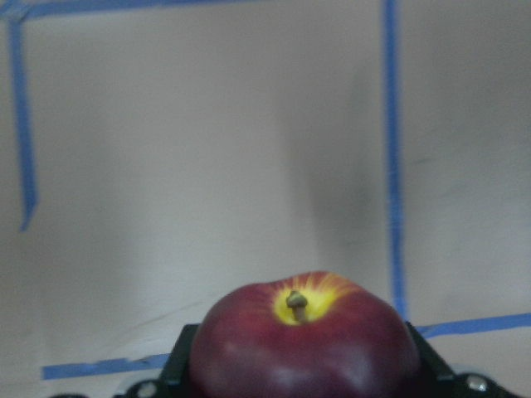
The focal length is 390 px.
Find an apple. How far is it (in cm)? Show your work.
Position in the image: (310, 335)
Edges: (196, 334), (408, 334)
Span in pixels = 408 - 196 = 212 px
True span: about 7.4 cm
Depth = focal length * true span / span in pixels = 390 * 7.4 / 212 = 13.6 cm
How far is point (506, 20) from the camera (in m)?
0.26
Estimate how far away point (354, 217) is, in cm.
26.4
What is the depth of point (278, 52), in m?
0.25
